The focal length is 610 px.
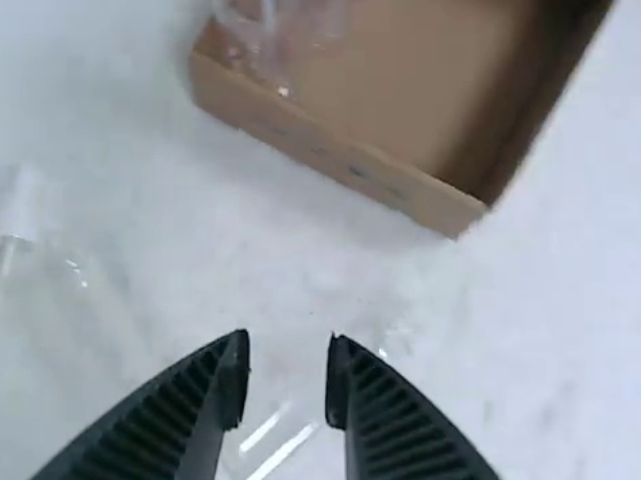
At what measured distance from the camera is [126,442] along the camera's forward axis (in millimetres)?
95

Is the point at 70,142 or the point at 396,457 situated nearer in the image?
the point at 396,457

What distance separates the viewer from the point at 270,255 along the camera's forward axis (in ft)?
0.997

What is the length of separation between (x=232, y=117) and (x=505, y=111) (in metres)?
0.142

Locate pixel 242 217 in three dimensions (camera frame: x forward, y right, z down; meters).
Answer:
(0.307, -0.040, -0.011)

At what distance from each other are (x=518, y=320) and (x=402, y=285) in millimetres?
59

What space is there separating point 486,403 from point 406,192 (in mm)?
109

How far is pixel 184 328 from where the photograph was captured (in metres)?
0.293

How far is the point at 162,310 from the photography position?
29.4 cm

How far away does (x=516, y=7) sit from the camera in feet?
1.123

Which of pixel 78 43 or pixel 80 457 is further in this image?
pixel 78 43

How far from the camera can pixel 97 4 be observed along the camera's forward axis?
1.081ft

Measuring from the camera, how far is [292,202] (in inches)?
12.24

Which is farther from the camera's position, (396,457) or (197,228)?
(197,228)

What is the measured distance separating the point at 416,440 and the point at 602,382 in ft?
0.779

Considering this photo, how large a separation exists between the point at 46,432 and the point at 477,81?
279 mm

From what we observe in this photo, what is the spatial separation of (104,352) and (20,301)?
0.049 m

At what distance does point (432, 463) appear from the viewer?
3.65 inches

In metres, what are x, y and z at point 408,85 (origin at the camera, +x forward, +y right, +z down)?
(0.330, 0.046, -0.082)

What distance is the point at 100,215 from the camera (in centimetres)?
30.2

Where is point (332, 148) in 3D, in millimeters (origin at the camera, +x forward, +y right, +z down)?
(283, 5, -42)
